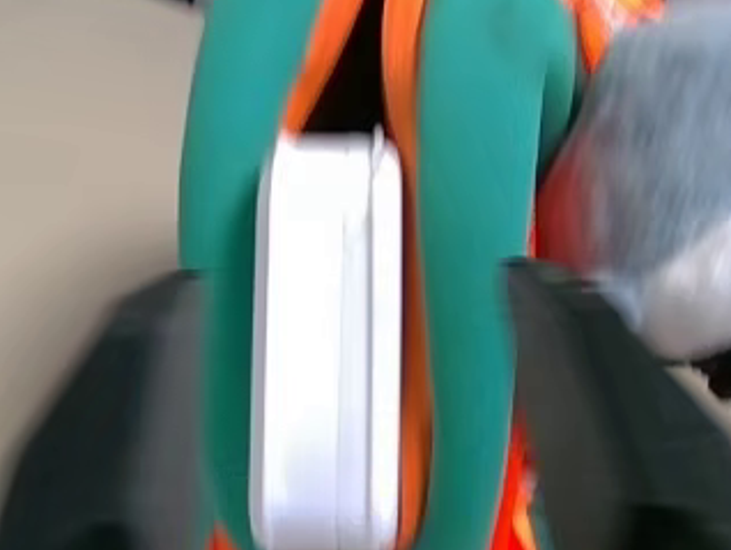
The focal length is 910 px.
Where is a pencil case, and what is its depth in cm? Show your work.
Position in the image: (474, 212)
Endpoints: (181, 203), (530, 225)
Span in the image = √((530 − 181)² + (225 − 203)²) = 350 px
Real span ≈ 7.5 cm
Distance from the camera = focal length × real span ÷ span in the image = 910 × 7.5 ÷ 350 = 19.5 cm
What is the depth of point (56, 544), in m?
0.08
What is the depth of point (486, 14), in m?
0.19
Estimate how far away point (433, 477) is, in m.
0.19
